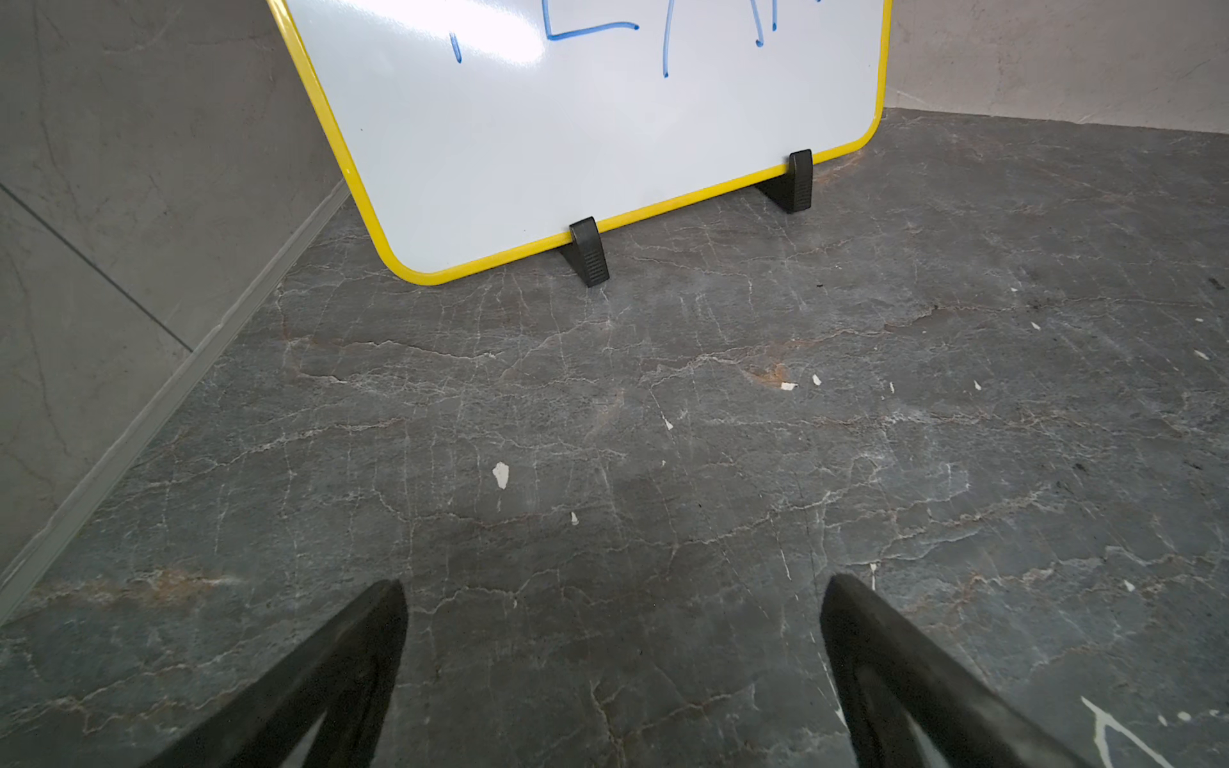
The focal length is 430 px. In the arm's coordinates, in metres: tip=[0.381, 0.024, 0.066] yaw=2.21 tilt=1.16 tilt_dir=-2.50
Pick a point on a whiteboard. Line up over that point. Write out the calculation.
Whiteboard: at (600, 145)
Spot straight below the gripper: (613, 651)
Error right in the picture ≈ -0.006 m
Error up in the picture ≈ 0.189 m
Picture right, in the arm's axes = (cos(yaw), sin(yaw)) = (cos(2.21), sin(2.21)) = (-0.597, 0.803)
Picture up, in the arm's axes = (-sin(yaw), cos(yaw)) = (-0.803, -0.597)
Move = error right · picture right + error up · picture up = -0.006 · (-0.597, 0.803) + 0.189 · (-0.803, -0.597) = (-0.148, -0.118) m
New position = tip + move = (0.381, 0.024) + (-0.148, -0.118) = (0.233, -0.094) m
Distance to move = √((-0.148)² + (-0.118)²) = 0.189 m
Already lined up (within 0.02 m)? 0.189 ≥ 0.02, so no
